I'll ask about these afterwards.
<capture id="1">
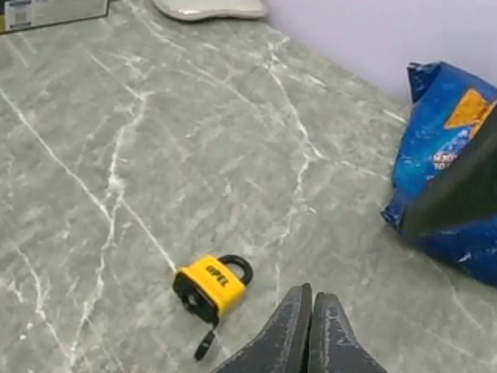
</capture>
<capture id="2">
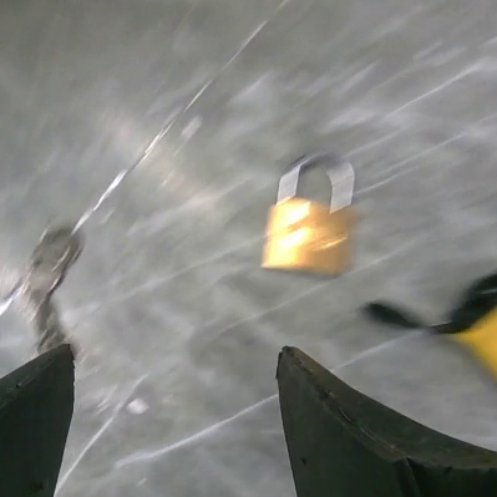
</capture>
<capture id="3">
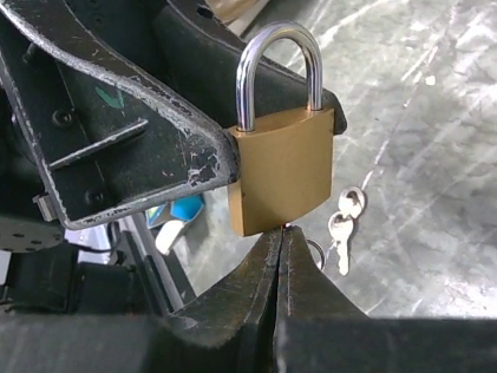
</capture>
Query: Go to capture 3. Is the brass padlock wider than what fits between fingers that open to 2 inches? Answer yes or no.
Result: No
